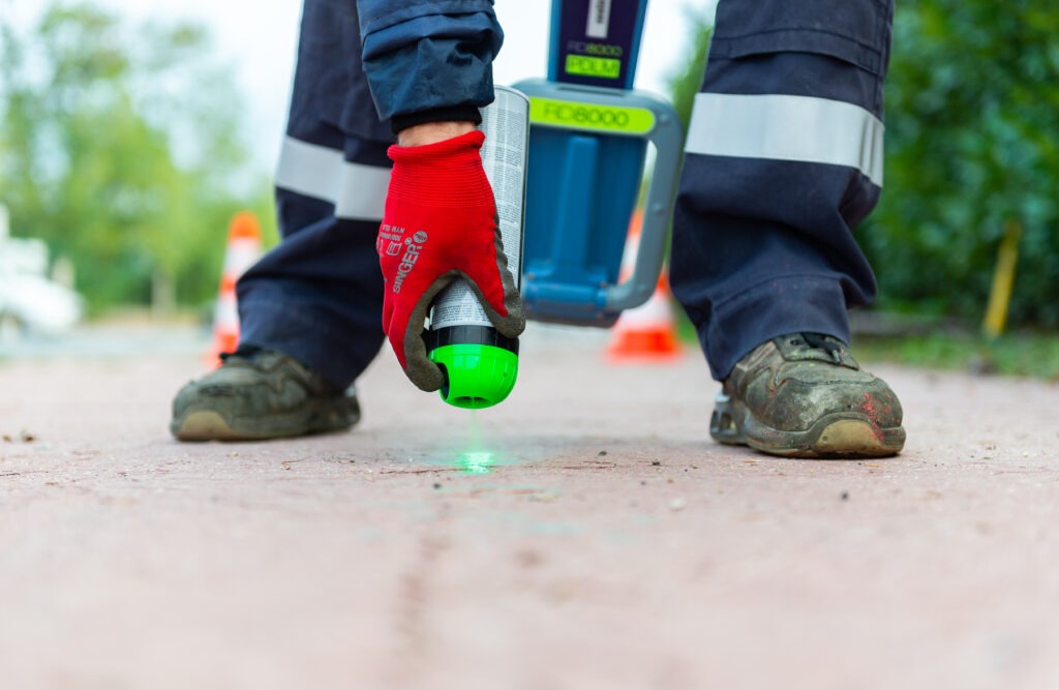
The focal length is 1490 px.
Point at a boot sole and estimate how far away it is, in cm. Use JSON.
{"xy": [809, 440], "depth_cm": 132.7}
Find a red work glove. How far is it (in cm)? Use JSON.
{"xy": [440, 247], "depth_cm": 125.0}
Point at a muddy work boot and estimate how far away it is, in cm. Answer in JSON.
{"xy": [807, 402], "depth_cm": 133.3}
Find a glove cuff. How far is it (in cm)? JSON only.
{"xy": [441, 173], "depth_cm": 124.9}
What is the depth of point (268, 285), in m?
1.65
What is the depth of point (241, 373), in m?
1.57
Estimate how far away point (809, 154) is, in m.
1.43
